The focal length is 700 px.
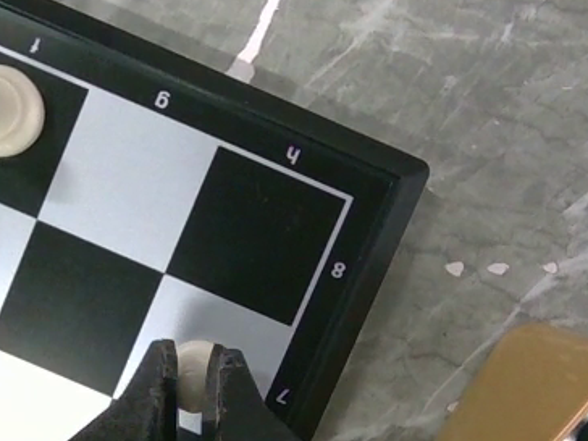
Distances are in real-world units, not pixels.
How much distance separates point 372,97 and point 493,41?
0.03 metres

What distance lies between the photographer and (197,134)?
159 millimetres

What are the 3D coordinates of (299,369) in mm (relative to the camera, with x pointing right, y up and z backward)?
(1, -34, -161)

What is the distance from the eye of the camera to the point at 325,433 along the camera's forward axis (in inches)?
6.99

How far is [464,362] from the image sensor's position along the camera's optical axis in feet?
0.59

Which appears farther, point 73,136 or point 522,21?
point 522,21

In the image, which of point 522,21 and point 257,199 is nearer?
point 257,199

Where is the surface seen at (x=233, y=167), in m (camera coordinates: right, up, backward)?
(-0.014, 0.012, -0.160)

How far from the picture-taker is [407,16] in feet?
0.59

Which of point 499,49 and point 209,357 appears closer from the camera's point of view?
point 209,357

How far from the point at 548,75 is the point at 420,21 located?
1.36 inches

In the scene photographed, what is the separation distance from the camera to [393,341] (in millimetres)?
179

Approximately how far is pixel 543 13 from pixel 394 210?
0.07m

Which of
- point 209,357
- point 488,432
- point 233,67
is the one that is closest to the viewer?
point 209,357

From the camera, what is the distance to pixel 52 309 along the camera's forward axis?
0.16 meters

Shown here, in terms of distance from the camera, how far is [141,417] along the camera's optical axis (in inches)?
3.80

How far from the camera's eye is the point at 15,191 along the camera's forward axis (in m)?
0.15

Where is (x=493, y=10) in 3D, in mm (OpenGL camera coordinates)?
(49, 51, -182)

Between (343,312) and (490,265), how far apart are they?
1.72 inches

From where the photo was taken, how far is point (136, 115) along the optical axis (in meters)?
0.16

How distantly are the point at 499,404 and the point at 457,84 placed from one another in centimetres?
7.8

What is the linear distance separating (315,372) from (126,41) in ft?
0.28

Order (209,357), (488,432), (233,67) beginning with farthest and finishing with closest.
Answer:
(233,67)
(488,432)
(209,357)
